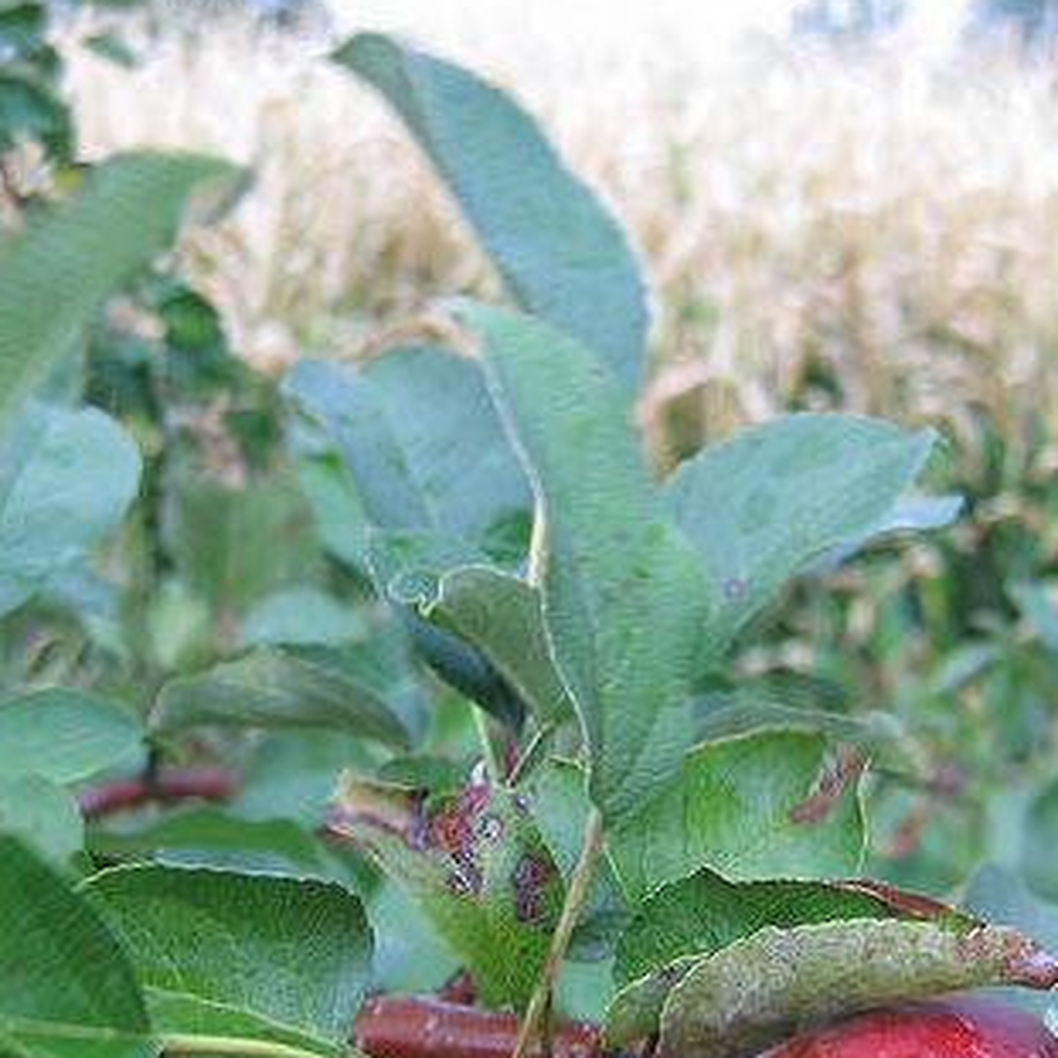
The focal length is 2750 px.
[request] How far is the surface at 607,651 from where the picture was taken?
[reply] approximately 14.4in
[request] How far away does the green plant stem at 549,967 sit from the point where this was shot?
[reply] approximately 14.9in
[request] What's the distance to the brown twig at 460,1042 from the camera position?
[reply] approximately 16.9in
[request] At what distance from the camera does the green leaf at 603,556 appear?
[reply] approximately 14.1in
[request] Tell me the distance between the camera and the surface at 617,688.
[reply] approximately 14.5in
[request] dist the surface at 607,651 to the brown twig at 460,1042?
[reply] approximately 3.5in
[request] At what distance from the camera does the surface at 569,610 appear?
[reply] approximately 14.1in
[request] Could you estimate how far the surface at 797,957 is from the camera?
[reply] approximately 14.1in
